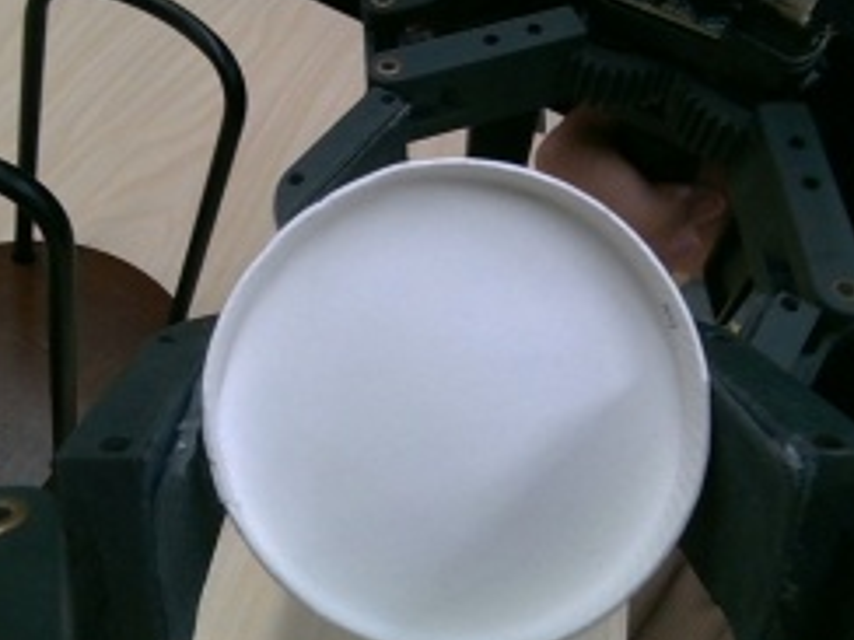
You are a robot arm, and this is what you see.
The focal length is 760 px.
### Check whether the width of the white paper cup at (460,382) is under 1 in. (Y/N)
N

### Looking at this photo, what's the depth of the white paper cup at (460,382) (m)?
Approximately 0.082 m

